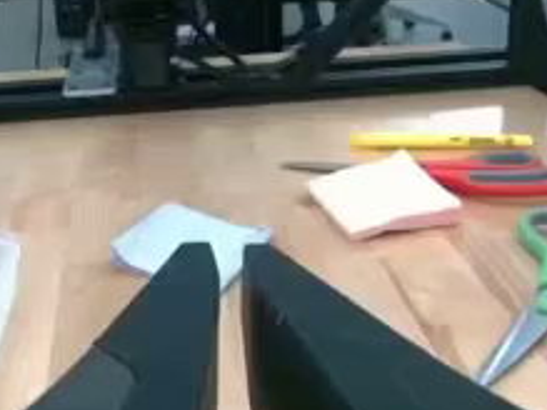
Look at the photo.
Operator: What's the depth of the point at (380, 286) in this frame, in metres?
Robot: Approximately 0.47 m.
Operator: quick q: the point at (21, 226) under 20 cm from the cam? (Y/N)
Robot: N.
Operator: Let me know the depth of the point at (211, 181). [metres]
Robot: Approximately 0.60 m.
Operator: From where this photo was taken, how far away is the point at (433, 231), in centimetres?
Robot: Approximately 53 cm.
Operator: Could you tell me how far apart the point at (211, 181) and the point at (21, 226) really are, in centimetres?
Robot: Approximately 14 cm.
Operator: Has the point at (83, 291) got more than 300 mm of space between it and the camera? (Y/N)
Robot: Y.
